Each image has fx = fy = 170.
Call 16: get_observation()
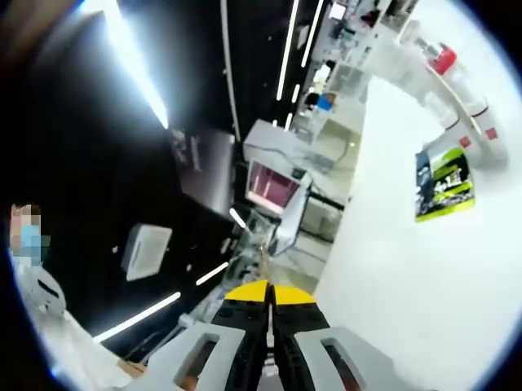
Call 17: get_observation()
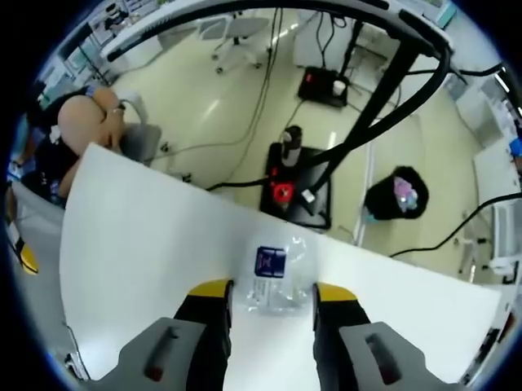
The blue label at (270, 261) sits 0.1 metres from the camera.
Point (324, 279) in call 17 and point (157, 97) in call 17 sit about 1.8 metres from each other.
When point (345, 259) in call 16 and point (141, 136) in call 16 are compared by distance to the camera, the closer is point (345, 259) in call 16.
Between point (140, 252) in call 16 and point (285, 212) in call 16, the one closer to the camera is point (285, 212) in call 16.
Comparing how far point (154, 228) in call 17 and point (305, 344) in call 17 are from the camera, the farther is point (154, 228) in call 17.
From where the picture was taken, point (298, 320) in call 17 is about 0.1 metres away.
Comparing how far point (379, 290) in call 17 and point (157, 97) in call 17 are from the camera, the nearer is point (379, 290) in call 17.
